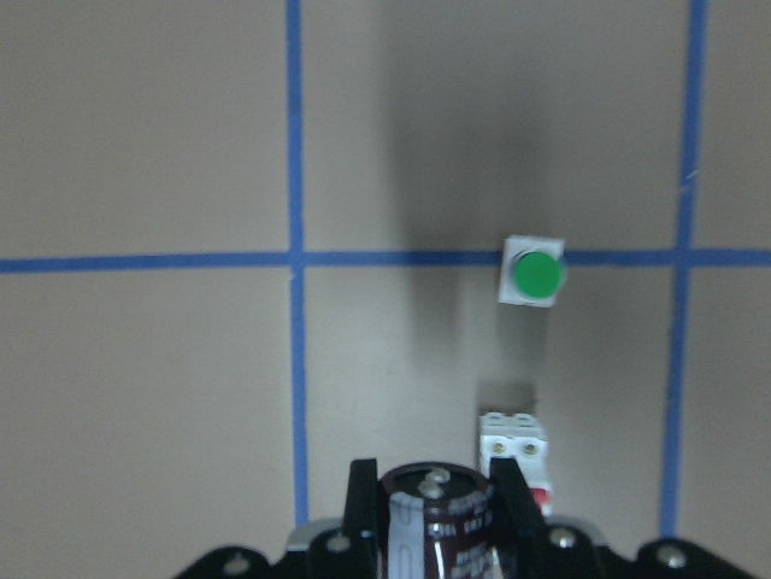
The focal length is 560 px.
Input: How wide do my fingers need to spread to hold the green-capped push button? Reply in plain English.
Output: Approximately 1.1 in.
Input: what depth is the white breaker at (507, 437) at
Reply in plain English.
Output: It's about 12.5 in away.
